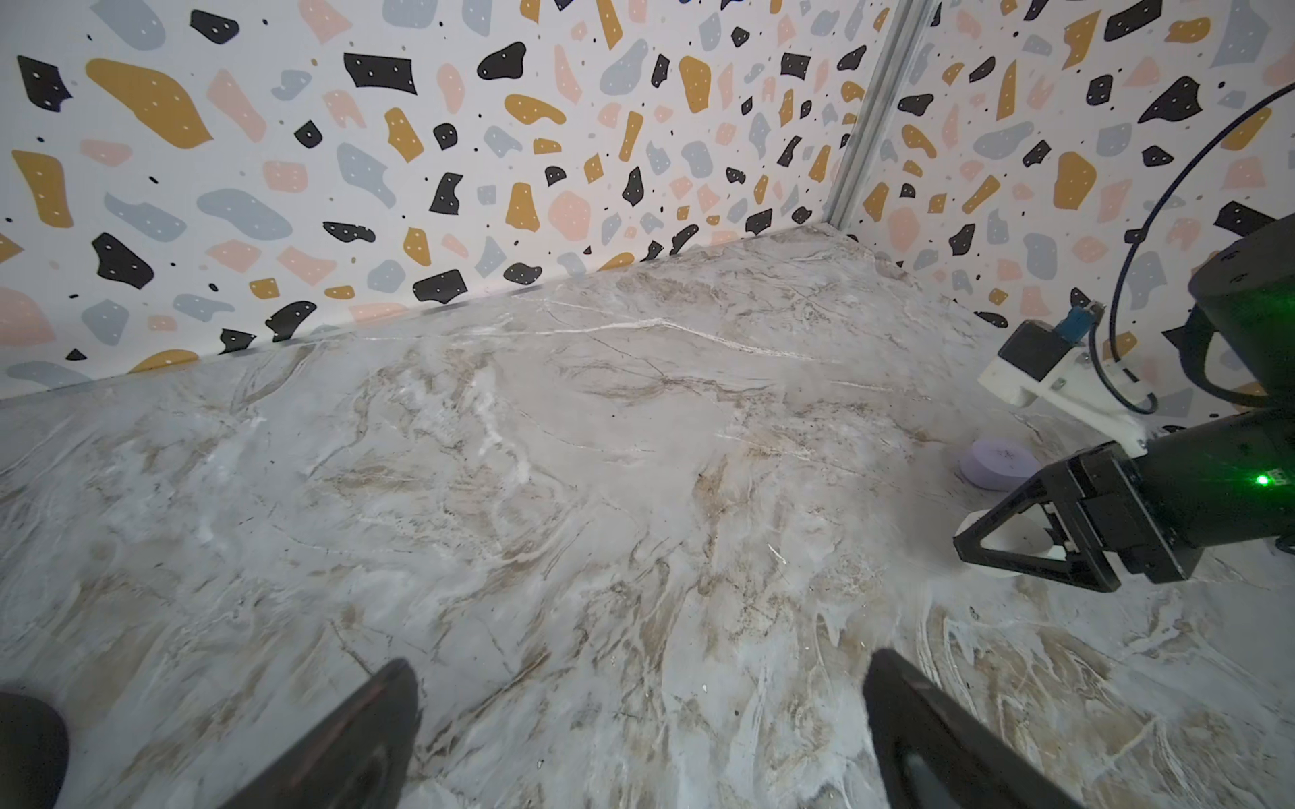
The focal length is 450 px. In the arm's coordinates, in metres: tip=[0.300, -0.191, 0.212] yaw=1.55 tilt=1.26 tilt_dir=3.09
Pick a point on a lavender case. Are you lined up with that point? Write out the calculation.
Lavender case: at (999, 463)
Spot straight below the gripper: below the image
Offset right in the image ≈ 0.339 m
Offset up in the image ≈ 0.230 m
Image right, in the arm's axes = (cos(yaw), sin(yaw)) = (cos(1.55), sin(1.55)) = (0.021, 1.000)
Image up, in the arm's axes = (-sin(yaw), cos(yaw)) = (-1.000, 0.021)
Move = offset right × image right + offset up × image up = 0.339 × (0.021, 1.000) + 0.230 × (-1.000, 0.021) = (-0.223, 0.344) m
New position = tip + move = (0.300, -0.191) + (-0.223, 0.344) = (0.077, 0.153) m
Distance to move = √((-0.223)² + 0.344²) = 0.410 m
Lined up (within 0.02 m)? 0.410 ≥ 0.02, so no
